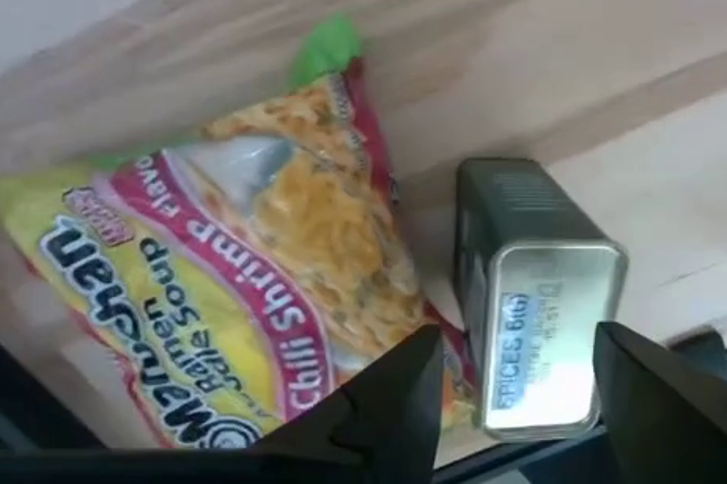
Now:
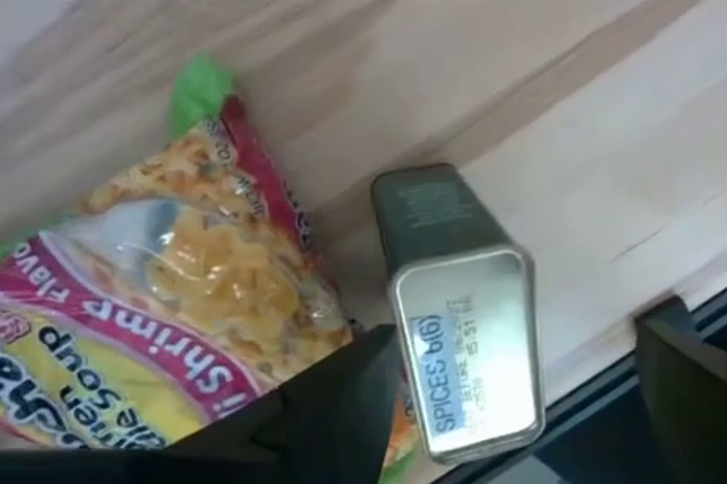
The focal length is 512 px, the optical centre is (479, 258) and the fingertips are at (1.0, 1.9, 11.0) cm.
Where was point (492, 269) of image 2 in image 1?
[587, 262]
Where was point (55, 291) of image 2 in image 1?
[168, 206]
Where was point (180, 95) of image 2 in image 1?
[311, 47]
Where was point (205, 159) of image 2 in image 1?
[326, 110]
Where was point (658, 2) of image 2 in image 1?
out of view
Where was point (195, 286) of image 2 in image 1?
[294, 227]
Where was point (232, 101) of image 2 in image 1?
[356, 62]
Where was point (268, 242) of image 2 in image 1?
[366, 199]
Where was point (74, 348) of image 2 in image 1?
[169, 262]
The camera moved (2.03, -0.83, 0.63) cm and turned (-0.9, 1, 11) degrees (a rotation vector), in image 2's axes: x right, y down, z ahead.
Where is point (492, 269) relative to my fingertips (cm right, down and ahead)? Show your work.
In image 1: (587, 262)
Lens distortion: small
Corrected for the turn = (587, 262) rotated by (0.9, -1, -11) degrees = (576, 234)
Parallax in x = 576 - 492 = 84 px
Pixels from centre = 576 - 479 = 97 px
Depth = (focal length · move right - pixels from centre · move ahead) / parallax = (512 · 2.03 - 97 · 0.63) / 84 = (1039.36 - 61.11) / 84 = 978.25 / 84 = 11.6 cm
Right of the camera = (x - centre x) · depth / focal length = (492 - 479) · 11.6 / 512 = 0.3 cm
Down from the camera = (y - centre y) · depth / focal length = (269 - 258) · 11.6 / 512 = 0.2 cm
From the fingertips = (right, down, depth) - fingertips = (0.3, 0.2, 11.6) - (1.0, 1.9, 11.0) = (-0.7, -1.7, 0.6) cm
Between the fingers? maybe
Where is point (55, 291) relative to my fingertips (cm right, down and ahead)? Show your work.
In image 1: (168, 206)
Lens distortion: small
Corrected for the turn = (168, 206) rotated by (0.9, -1, -11) degrees = (150, 259)
Parallax in x = 150 - 55 = 95 px
Pixels from centre = 150 - 479 = -329 px
Depth = (focal length · move right - pixels from centre · move ahead) / parallax = (512 · 2.03 - (-329) · 0.63) / 95 = (1039.36 - (-207.27)) / 95 = 1246.63 / 95 = 13.1 cm
Right of the camera ≈ -11.0 cm
Down from the camera ≈ 0.9 cm
From the fingertips = (right, down, depth) - fingertips = (-11.0, 0.9, 13.1) - (1.0, 1.9, 11.0) = (-12.0, -1.0, 2.1) cm
Between the fingers? no
